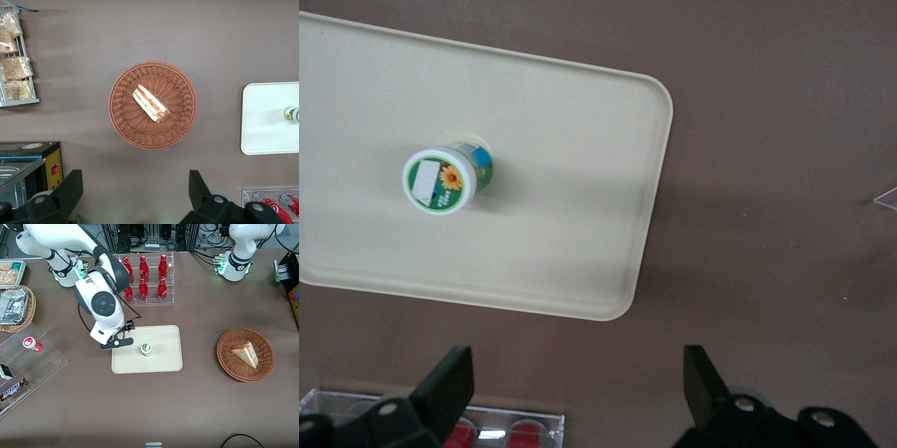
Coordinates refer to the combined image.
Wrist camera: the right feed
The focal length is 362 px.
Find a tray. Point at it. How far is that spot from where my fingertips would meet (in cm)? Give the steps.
Where the fingertips would meet: at (579, 348), depth: about 15.5 cm
Tray: at (607, 187), depth: about 37.8 cm
Forward = object depth - fingertip depth = 37.8 - 15.5 = 22.3 cm
Right of the fingertips: about 1.5 cm
Down from the fingertips: about -9.2 cm
Straight-line distance = sqrt(forward^2 + right^2 + down^2) = sqrt(22.3^2 + 1.5^2 + (-9.2)^2) = 24.2 cm
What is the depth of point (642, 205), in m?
0.385
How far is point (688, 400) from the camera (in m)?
0.129
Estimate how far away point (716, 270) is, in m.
0.415
